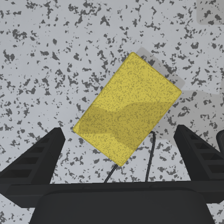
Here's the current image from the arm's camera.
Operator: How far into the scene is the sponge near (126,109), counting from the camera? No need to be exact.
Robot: 15 cm
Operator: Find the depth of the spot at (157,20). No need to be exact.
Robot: 17 cm
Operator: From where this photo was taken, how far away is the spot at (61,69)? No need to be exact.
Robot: 18 cm
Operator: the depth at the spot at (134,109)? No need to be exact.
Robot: 15 cm
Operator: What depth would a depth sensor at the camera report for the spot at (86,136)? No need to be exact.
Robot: 15 cm
